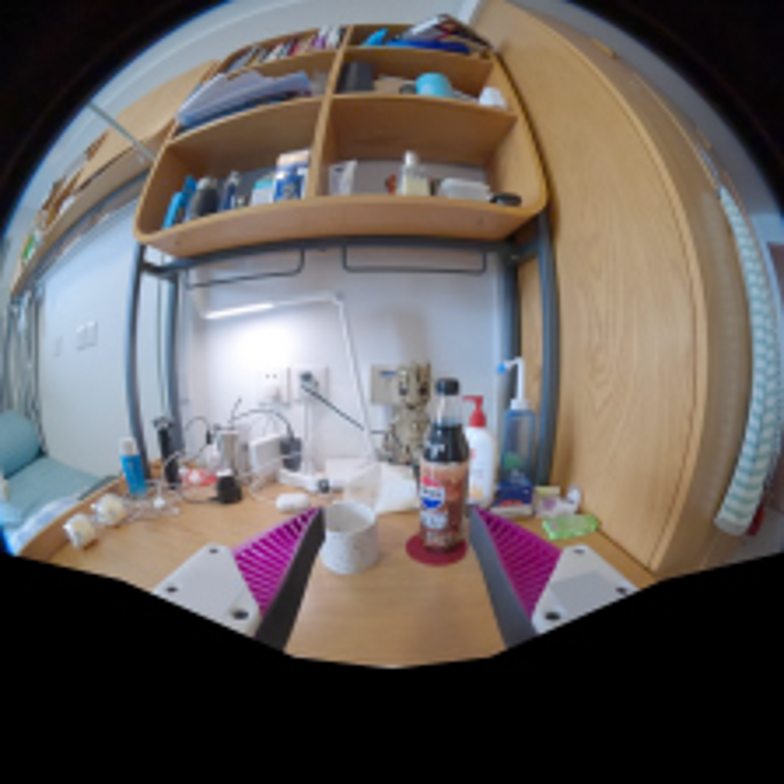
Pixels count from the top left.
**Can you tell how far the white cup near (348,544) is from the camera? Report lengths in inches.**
13.0 inches.

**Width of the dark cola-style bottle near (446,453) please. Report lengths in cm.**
5.7 centimeters.

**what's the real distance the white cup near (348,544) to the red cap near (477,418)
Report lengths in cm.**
29.4 centimeters.

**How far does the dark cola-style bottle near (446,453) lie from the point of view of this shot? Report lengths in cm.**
36.4 centimeters.

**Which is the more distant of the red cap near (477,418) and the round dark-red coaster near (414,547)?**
The red cap.

